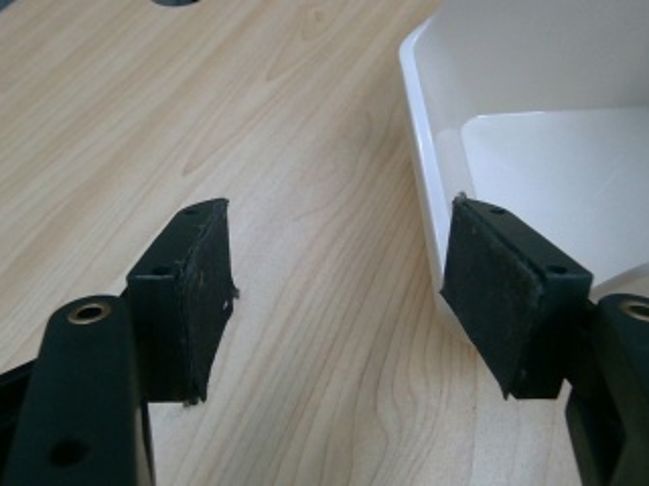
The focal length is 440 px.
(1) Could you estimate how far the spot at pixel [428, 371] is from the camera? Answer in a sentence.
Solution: In this image, the depth of the spot at pixel [428, 371] is roughly 181 mm.
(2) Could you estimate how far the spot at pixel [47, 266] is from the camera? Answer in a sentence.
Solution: In this image, the depth of the spot at pixel [47, 266] is roughly 200 mm.
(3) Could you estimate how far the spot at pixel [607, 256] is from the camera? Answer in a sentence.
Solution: In this image, the depth of the spot at pixel [607, 256] is roughly 204 mm.
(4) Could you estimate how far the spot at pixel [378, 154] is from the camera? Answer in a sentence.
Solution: In this image, the depth of the spot at pixel [378, 154] is roughly 230 mm.
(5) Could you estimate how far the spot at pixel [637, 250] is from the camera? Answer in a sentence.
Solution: In this image, the depth of the spot at pixel [637, 250] is roughly 206 mm.
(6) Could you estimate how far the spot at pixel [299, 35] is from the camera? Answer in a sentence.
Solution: In this image, the depth of the spot at pixel [299, 35] is roughly 272 mm.
